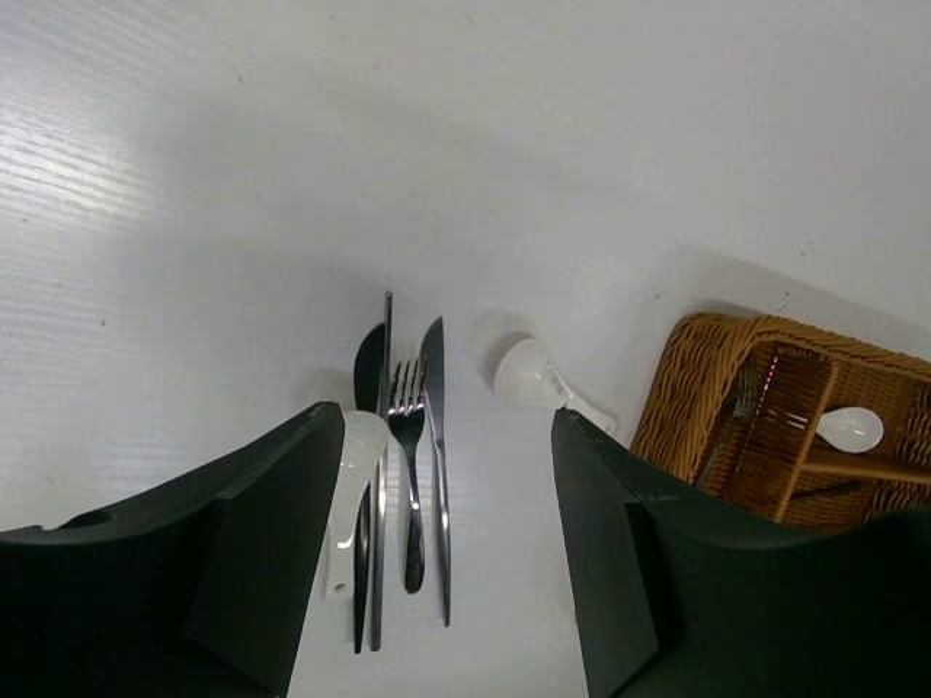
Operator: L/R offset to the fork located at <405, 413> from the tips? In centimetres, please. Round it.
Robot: My estimate is 3cm to the left.
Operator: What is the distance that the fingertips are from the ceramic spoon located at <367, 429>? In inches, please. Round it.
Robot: The ceramic spoon located at <367, 429> is 6in away.
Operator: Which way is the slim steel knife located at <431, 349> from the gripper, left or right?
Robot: Left.
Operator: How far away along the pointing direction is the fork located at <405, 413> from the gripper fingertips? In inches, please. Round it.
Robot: Roughly 4in ahead of the tips.
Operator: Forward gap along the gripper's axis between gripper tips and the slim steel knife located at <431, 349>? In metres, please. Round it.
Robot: Around 0.13m to go.
